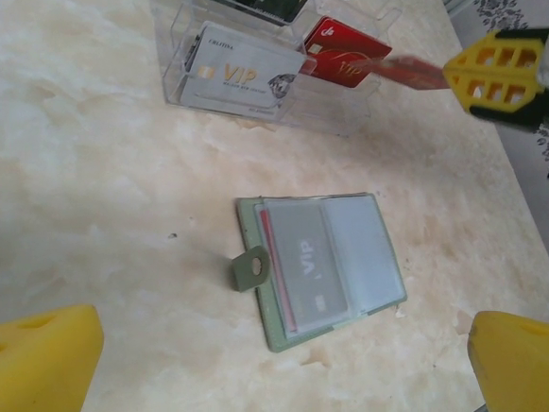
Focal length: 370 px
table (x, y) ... 82,151
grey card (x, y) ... 308,264
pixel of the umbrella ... not in frame
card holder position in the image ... 364,249
